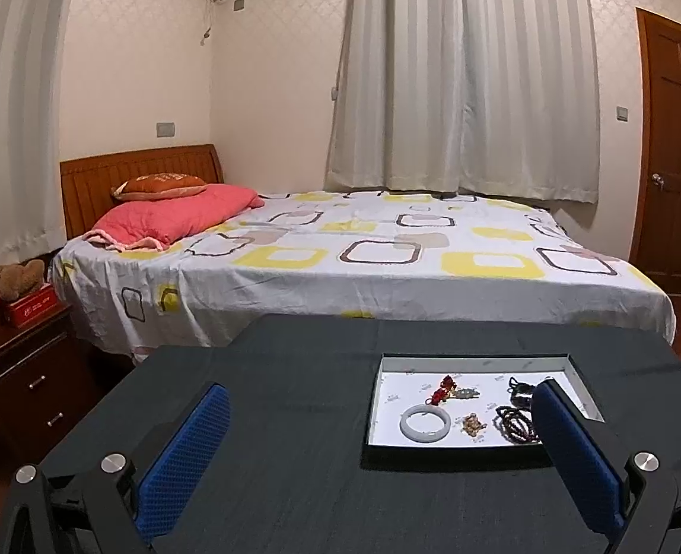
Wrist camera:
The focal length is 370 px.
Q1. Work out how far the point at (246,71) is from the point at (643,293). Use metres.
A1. 2.471m

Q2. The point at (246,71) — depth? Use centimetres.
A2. 213.6cm

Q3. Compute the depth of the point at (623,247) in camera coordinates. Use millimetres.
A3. 1915mm

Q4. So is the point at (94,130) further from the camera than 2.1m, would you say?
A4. Nope

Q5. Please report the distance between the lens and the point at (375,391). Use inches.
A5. 19.9in

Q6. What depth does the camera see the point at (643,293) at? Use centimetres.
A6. 67.3cm

